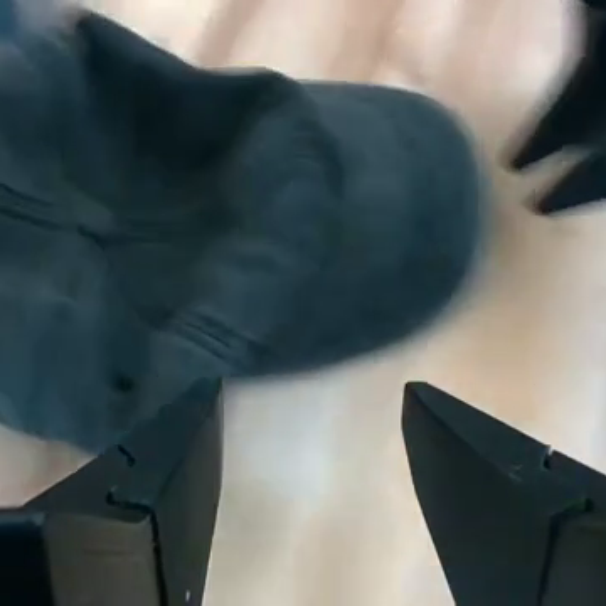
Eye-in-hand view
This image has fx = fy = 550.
the hat at (177, 224) in-plane gripper correction (inches) = 2.2 left, 0.1 up
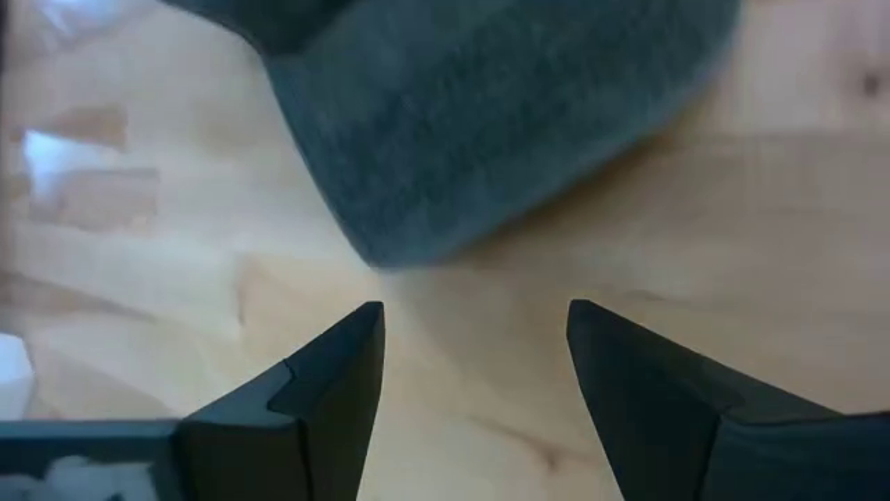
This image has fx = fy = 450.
the grey cloth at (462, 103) in-plane gripper correction (inches) = 0.2 left, 1.9 up
